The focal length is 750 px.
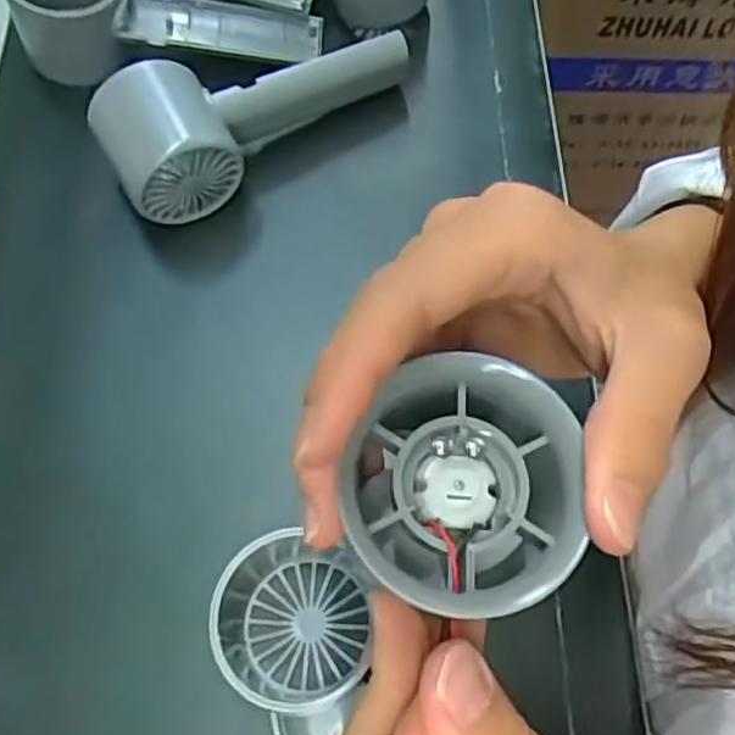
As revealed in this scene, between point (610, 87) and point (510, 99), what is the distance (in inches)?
8.96

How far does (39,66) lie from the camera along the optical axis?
1.286ft

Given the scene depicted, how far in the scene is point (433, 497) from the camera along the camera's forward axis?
168 millimetres

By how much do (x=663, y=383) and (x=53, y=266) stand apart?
30.2 cm

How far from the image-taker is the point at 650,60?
0.55 meters

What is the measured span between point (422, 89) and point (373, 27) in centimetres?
4.4

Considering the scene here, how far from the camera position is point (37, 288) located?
0.36 meters

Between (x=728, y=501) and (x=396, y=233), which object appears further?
(x=396, y=233)

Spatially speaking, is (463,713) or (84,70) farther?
(84,70)

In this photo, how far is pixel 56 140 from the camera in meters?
0.39

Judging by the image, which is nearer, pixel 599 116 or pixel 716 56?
pixel 716 56

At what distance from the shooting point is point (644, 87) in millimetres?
571

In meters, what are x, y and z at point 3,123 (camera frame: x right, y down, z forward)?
(-0.186, -0.125, 0.384)

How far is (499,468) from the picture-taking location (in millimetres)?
172

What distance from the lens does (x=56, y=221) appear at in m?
0.37

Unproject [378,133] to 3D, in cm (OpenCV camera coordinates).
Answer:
(0.6, -12.5, 39.6)

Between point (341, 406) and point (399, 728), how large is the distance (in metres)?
0.07

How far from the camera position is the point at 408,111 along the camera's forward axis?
1.321 ft

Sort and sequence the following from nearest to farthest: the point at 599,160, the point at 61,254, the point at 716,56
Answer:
the point at 61,254 → the point at 716,56 → the point at 599,160

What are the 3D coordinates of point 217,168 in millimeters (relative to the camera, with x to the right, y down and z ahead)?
(-69, -92, 343)

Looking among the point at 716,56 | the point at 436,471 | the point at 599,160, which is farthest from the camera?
the point at 599,160

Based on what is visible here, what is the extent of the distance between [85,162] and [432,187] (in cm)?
17.8

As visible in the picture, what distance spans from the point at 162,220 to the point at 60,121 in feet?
0.32
